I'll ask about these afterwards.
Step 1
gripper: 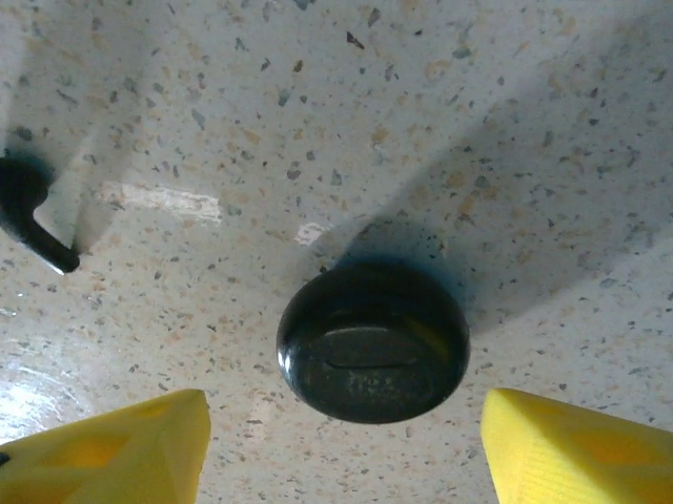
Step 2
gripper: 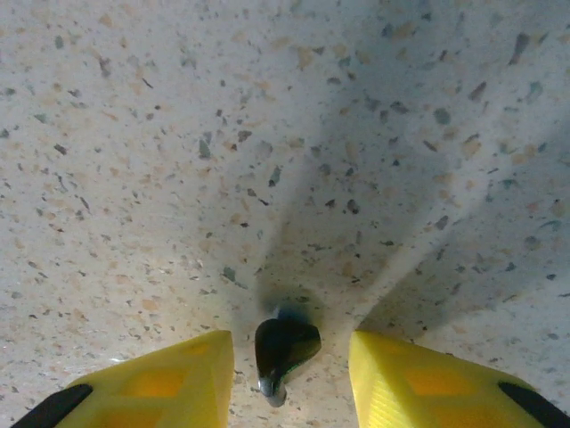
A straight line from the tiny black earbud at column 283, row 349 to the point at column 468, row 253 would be 5cm long.
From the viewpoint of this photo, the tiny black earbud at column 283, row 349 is 8cm away.
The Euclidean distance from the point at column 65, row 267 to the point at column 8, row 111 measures 4cm.
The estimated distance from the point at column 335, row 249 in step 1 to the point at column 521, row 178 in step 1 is 5cm.
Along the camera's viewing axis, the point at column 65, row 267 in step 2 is 9cm out.
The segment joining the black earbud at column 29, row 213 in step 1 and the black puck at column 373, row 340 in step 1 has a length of 9cm.
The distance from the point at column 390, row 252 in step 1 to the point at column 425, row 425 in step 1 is 7cm.
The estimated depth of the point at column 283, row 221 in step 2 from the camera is 8cm.
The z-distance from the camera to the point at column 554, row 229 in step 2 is 7cm.
